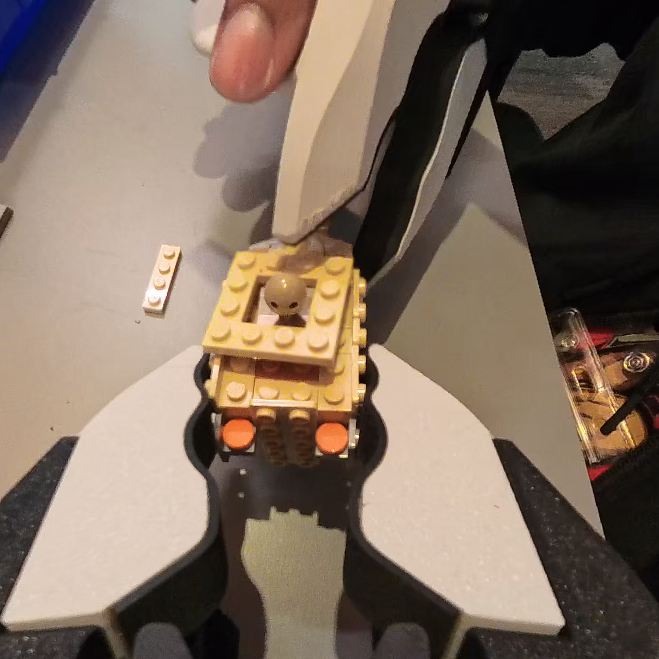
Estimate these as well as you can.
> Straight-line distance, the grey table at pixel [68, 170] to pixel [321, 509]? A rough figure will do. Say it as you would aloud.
Nineteen centimetres.
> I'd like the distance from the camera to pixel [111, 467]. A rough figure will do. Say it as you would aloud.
Eight centimetres.
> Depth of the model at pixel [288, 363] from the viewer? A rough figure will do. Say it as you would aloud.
Eleven centimetres.
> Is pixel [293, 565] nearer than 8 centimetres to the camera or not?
Nope.
